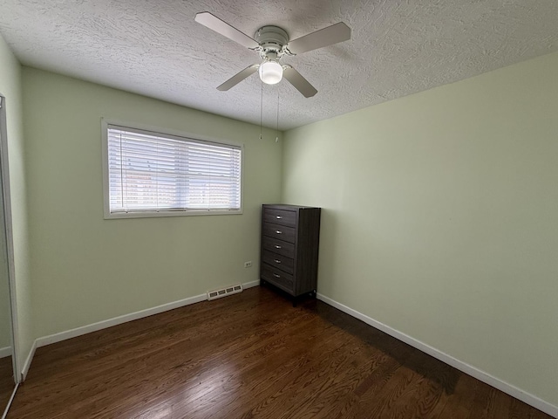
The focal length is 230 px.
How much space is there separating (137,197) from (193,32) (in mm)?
1720

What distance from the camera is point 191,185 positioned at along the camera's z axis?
2.83 metres

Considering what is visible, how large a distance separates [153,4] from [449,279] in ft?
9.25

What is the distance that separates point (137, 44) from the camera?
1525mm

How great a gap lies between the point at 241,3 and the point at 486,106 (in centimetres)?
190

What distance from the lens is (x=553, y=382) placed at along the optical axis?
153 centimetres

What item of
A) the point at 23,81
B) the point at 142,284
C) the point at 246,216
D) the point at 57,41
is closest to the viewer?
the point at 57,41

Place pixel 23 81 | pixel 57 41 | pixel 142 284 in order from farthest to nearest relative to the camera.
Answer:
pixel 142 284 > pixel 23 81 > pixel 57 41

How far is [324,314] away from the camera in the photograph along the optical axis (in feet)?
8.93

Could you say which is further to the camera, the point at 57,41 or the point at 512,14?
the point at 57,41

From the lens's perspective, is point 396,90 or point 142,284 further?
point 142,284

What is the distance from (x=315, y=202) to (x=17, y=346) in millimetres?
2978

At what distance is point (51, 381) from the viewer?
1.67 m

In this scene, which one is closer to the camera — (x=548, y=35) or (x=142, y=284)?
(x=548, y=35)

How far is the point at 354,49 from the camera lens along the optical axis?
1524 millimetres

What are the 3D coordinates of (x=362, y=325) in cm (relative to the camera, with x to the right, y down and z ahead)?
(92, 128, 253)

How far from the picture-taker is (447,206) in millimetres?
1983

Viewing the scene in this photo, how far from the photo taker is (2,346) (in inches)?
59.8

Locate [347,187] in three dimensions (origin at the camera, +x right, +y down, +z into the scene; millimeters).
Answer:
(827, -269, 2768)

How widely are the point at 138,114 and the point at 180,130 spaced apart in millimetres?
433

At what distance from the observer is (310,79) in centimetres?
197

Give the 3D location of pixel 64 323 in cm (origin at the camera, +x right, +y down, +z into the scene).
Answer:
(-198, 105, 212)

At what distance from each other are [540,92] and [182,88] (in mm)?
2788
